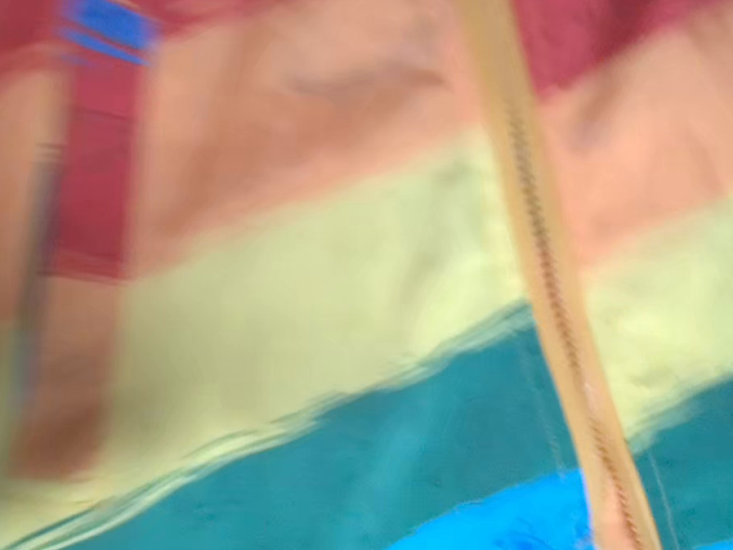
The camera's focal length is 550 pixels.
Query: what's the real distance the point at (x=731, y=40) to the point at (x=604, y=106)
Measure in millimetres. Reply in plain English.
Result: A straight line from the point at (x=731, y=40) to the point at (x=604, y=106) would be 50 mm long.
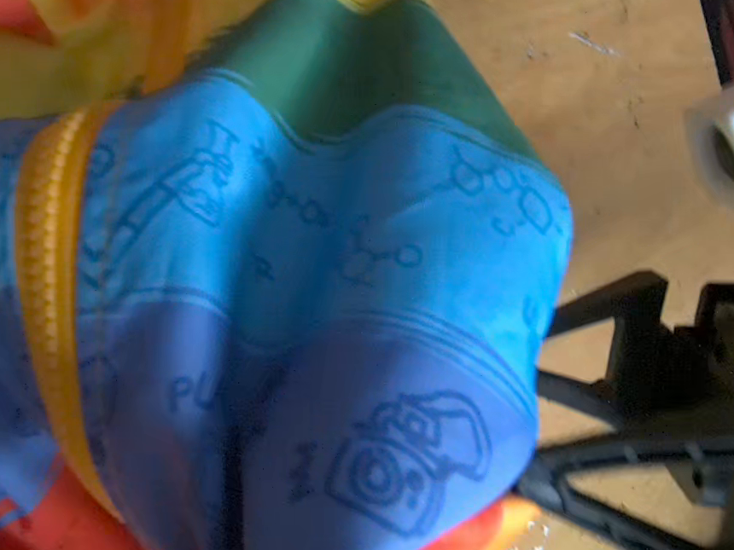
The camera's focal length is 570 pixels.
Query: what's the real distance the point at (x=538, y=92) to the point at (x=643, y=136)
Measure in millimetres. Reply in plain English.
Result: A straight line from the point at (x=538, y=92) to the point at (x=643, y=136) would be 126 mm long.
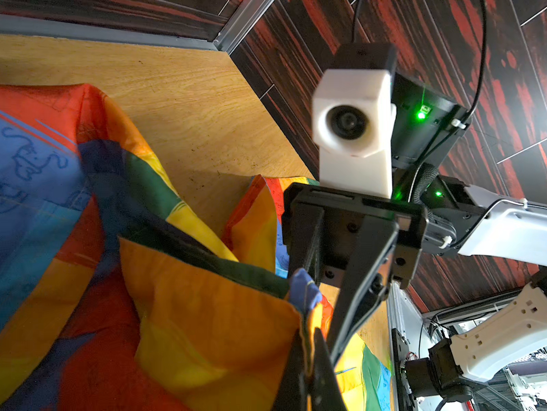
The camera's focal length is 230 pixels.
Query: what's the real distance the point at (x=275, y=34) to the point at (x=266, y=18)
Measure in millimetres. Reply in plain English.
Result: A straight line from the point at (x=275, y=34) to the point at (x=266, y=18) would be 33 mm long.
